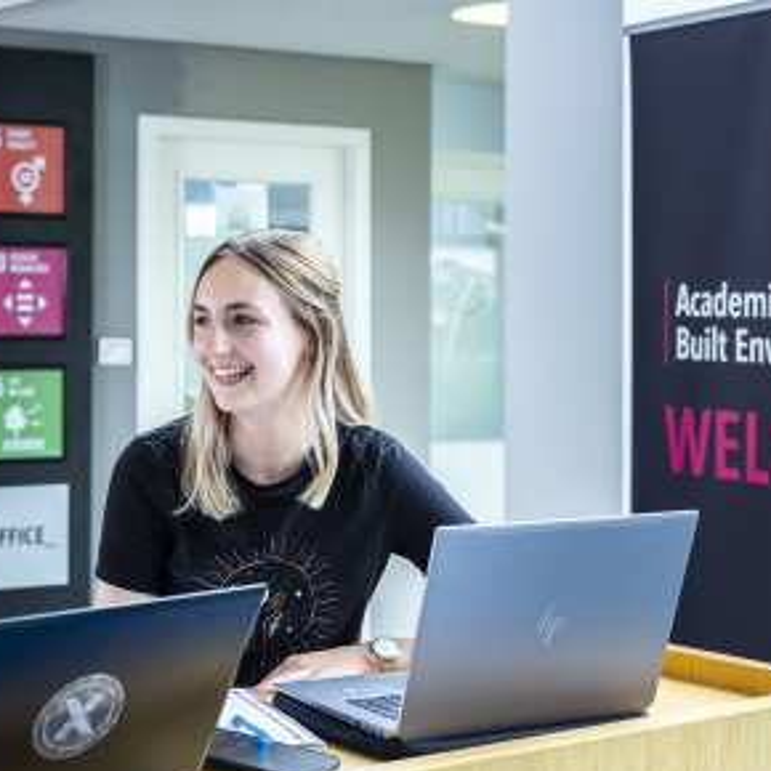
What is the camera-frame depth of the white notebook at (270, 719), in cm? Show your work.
Edges: (219, 714), (324, 742)
Actual size across the line of sight ~ 12.0 cm
Size in pixels = sqrt((324 - 219)**2 + (742 - 714)**2) = 109 px
Focal length ~ 1840 px
Depth = focal length * actual size / size in pixels = 1840 * 12.0 / 109 = 202.6 cm
